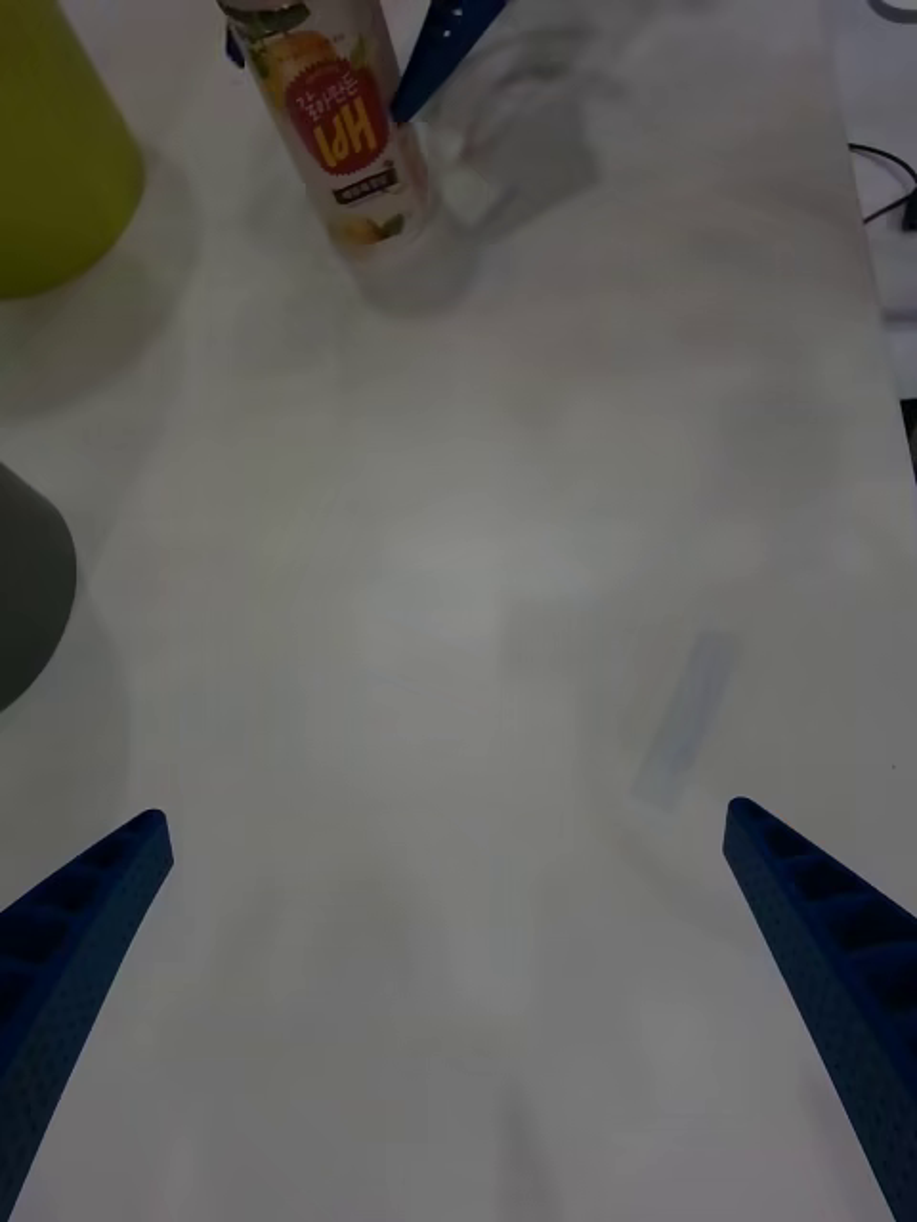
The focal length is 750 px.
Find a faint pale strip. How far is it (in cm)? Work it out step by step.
Location: (684, 715)
Edges: (651, 803), (724, 635)
Span in pixels = √((724 - 651)² + (803 - 635)²) = 183 px
Actual span ≈ 8.2 cm
Depth = focal length · actual span / span in pixels = 750 · 8.2 / 183 = 33.6 cm
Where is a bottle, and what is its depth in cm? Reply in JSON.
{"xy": [344, 115], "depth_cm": 35.3}
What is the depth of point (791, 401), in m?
0.364
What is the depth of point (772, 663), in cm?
33.0
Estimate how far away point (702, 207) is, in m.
0.405
